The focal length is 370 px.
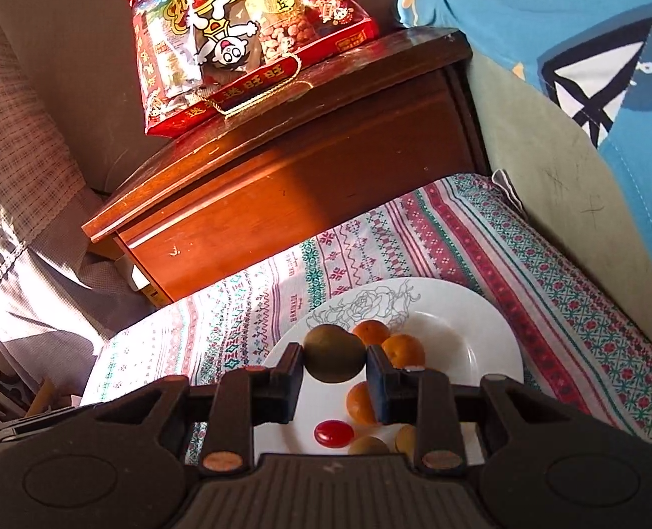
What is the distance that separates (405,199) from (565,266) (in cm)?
19.3

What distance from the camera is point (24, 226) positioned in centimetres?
48.3

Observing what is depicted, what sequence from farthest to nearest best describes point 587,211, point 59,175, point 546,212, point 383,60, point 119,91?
point 119,91, point 59,175, point 383,60, point 546,212, point 587,211

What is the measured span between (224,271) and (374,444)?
31.8 centimetres

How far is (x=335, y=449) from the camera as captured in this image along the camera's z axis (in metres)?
0.225

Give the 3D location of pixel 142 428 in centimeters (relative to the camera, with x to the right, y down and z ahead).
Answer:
(-3.6, 3.2, 6.2)

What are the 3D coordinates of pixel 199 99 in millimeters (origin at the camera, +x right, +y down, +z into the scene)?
(-195, -254, 512)

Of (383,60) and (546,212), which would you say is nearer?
(546,212)

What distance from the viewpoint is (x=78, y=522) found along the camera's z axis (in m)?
0.035

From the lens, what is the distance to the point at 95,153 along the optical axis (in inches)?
29.17

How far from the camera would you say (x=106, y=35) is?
59.8 centimetres

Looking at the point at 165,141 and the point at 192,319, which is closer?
the point at 192,319

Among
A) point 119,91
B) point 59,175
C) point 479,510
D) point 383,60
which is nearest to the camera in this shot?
point 479,510

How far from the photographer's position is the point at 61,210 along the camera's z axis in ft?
1.835

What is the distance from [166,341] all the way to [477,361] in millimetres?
358

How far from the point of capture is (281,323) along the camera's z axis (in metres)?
0.348

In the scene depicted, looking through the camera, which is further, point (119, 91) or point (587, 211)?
point (119, 91)

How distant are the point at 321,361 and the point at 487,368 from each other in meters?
0.132

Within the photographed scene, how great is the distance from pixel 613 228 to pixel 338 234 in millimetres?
283

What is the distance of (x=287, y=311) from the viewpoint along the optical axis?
36.0 cm

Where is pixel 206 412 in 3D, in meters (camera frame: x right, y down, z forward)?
(-0.031, 0.038, 0.087)

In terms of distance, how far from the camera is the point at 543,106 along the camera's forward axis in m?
0.207

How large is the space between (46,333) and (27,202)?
0.799 ft
